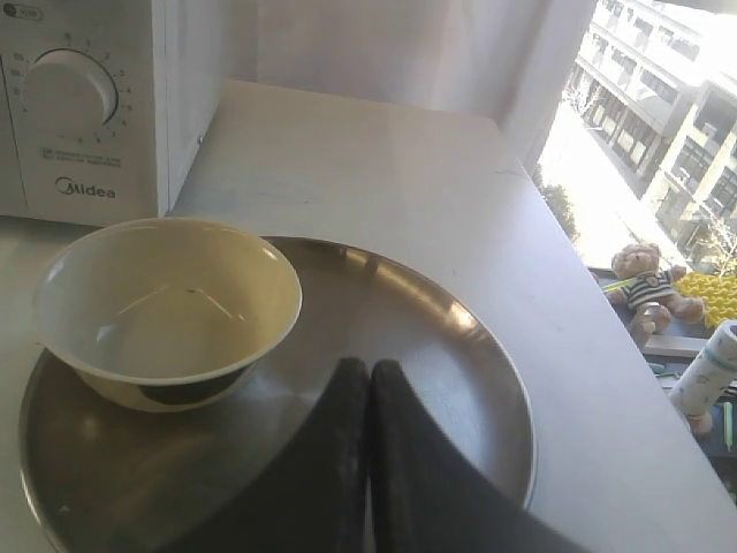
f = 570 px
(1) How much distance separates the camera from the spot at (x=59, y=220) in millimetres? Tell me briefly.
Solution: The z-distance from the camera to the spot at (x=59, y=220) is 372 mm.
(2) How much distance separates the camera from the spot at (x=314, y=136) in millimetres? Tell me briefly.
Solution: The z-distance from the camera to the spot at (x=314, y=136) is 593 mm.
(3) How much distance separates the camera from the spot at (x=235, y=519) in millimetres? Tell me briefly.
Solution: The z-distance from the camera to the spot at (x=235, y=519) is 63 mm.
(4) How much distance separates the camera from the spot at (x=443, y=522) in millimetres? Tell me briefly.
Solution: The z-distance from the camera to the spot at (x=443, y=522) is 64 mm.
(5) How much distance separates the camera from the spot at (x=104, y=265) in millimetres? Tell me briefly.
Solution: The z-distance from the camera to the spot at (x=104, y=265) is 320 mm.
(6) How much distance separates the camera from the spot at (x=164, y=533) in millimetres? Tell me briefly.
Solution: The z-distance from the camera to the spot at (x=164, y=533) is 233 mm.
